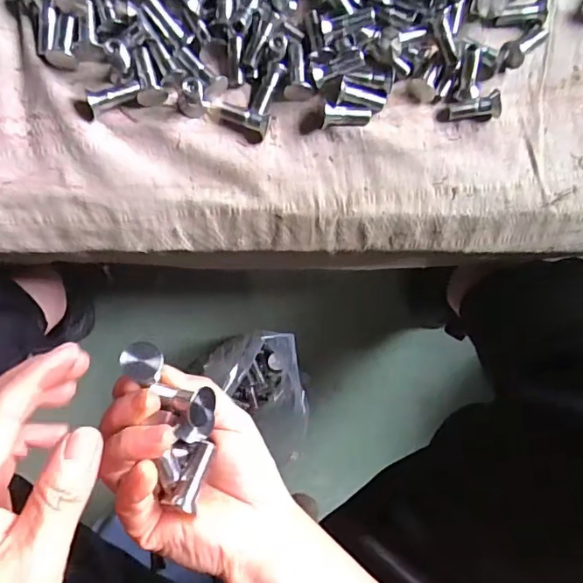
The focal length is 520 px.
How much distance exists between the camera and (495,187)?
0.37 metres

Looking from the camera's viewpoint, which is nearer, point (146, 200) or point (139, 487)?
point (139, 487)

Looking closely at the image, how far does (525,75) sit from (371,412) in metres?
0.43

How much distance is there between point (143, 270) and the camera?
68.0cm

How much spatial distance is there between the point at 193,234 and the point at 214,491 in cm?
17.0

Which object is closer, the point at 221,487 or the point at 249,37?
the point at 221,487

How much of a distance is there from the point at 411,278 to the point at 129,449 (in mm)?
483

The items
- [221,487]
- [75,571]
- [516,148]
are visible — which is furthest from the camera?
[516,148]

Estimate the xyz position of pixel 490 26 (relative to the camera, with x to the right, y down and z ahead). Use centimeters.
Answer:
(14.5, -19.3, 37.5)

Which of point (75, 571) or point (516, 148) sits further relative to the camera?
point (516, 148)

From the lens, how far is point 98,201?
1.104ft

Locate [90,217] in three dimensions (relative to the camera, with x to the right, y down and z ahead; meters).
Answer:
(-0.132, -0.049, 0.340)

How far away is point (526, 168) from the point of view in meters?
0.37

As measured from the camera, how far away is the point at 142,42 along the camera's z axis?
0.34m

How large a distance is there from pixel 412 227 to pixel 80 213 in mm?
229

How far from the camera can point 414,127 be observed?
14.36 inches

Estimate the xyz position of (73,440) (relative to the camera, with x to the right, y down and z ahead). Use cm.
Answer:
(-8.8, 6.1, 21.0)

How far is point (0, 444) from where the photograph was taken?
0.20m

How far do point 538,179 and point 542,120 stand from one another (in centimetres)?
4.5

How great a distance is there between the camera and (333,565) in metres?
0.28

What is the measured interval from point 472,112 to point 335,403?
1.332 feet

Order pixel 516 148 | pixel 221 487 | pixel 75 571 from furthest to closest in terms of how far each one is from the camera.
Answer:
pixel 516 148 → pixel 75 571 → pixel 221 487

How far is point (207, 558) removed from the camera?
252 mm
